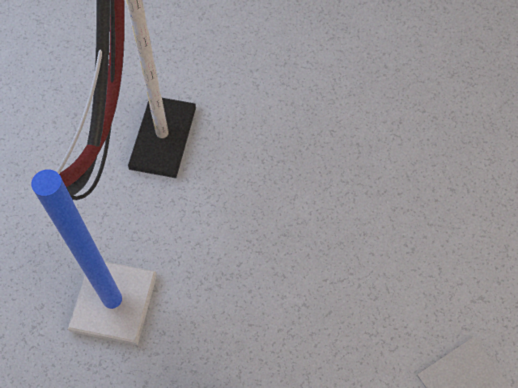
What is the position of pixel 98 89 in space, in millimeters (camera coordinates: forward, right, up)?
(601, -138, 90)

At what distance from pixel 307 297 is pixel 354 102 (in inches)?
10.78

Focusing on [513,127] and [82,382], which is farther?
[513,127]

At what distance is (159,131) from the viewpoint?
855 millimetres

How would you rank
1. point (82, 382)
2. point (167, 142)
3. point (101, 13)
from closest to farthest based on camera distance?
point (101, 13), point (82, 382), point (167, 142)

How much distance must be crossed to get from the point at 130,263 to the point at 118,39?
290 millimetres

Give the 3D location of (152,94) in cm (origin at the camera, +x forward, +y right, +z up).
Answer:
(78.5, -11.9, 11.1)

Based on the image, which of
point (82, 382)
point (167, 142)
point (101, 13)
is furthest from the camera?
point (167, 142)

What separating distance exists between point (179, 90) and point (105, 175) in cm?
15.2

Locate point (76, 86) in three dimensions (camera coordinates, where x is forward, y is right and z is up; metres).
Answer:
(0.919, -0.239, 0.141)

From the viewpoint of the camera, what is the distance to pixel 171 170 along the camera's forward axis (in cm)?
85.0

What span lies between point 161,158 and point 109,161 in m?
0.068

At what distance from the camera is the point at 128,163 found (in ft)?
2.805

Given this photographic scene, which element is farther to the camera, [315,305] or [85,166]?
[315,305]

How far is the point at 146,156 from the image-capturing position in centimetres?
85.8

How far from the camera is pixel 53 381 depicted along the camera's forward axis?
29.60 inches

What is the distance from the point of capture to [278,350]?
0.770 m

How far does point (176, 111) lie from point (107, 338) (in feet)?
0.967

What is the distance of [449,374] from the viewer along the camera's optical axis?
75.7 cm

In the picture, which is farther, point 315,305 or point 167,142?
point 167,142

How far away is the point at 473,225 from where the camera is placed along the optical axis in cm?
83.9

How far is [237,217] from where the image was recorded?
0.840 metres

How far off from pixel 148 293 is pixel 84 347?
90 mm
